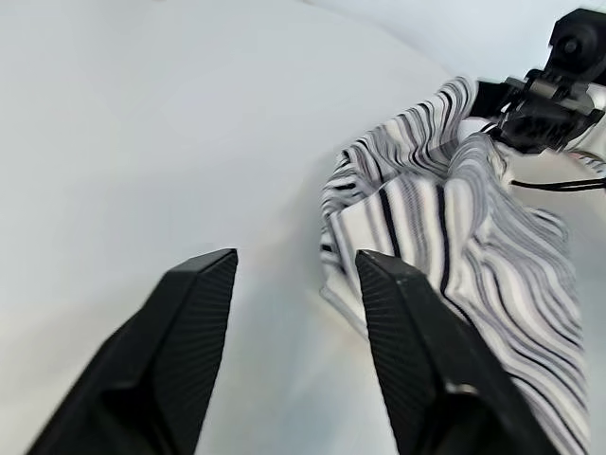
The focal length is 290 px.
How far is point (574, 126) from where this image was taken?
224 millimetres

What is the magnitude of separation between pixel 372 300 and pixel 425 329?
0.03m

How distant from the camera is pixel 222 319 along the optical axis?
8.9 cm

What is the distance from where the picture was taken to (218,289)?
0.275ft

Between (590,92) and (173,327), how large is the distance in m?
0.33

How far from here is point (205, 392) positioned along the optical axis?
74 mm

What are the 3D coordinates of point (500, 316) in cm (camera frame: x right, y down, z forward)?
(10.7, 4.0, 15.8)

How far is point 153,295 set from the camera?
6.5cm

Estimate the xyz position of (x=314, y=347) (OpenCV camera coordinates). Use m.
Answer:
(0.004, 0.051, 0.139)

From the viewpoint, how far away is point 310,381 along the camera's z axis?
0.420 feet

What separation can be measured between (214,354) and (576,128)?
304 mm

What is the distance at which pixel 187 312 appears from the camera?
63 mm

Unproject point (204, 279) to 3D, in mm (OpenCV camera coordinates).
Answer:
(-26, 9, 73)

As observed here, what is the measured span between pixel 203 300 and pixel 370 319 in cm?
4.9

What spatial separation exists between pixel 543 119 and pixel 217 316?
0.29 metres

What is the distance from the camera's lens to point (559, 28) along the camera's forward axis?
0.21 metres

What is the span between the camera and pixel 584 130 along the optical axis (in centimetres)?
22.3
